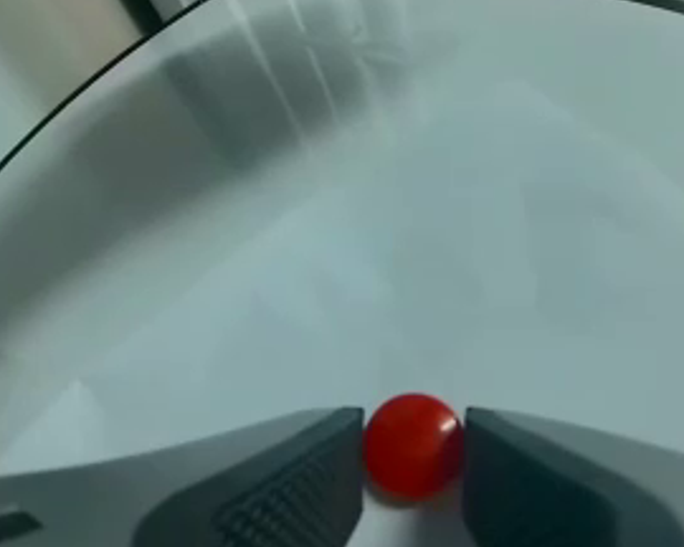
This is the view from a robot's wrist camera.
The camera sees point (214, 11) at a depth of 38.6 centimetres.
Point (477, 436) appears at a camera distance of 9.5 centimetres.
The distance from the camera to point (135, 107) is 30.4 centimetres.
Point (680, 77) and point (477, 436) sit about 20.8 centimetres from each other.
